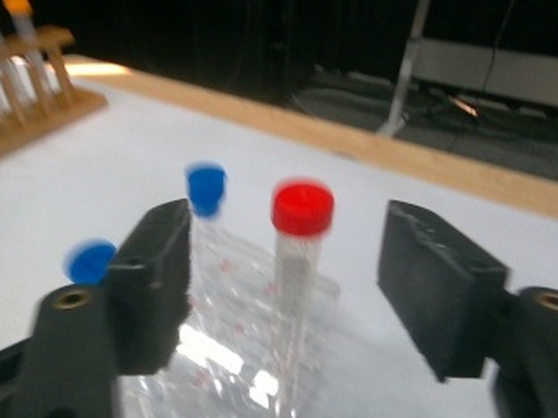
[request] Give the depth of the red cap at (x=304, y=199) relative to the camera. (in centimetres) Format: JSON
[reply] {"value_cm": 12.5}
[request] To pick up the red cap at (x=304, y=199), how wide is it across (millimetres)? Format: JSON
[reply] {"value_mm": 19}
